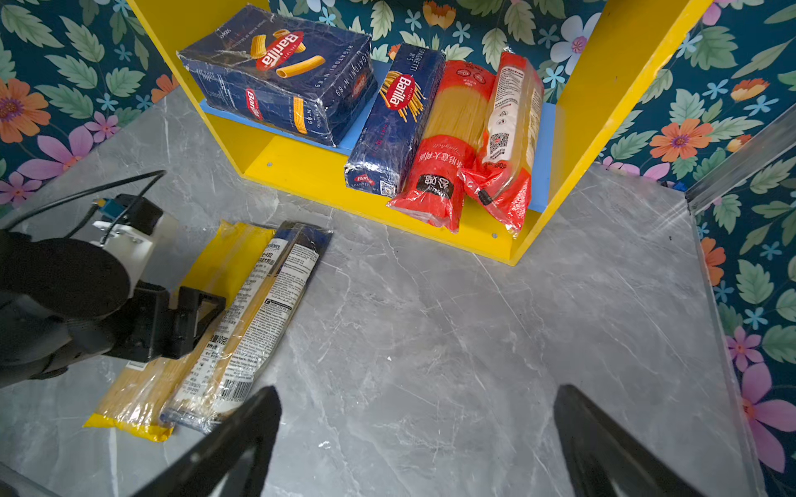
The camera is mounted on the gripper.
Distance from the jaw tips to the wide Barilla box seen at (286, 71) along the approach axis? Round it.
0.32 m
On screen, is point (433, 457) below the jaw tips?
Yes
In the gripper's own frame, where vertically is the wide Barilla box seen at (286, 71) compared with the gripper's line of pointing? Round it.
Up: 0.11 m
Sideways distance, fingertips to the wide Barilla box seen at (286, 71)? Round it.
Left: 0.15 m
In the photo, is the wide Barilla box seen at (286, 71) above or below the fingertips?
Above
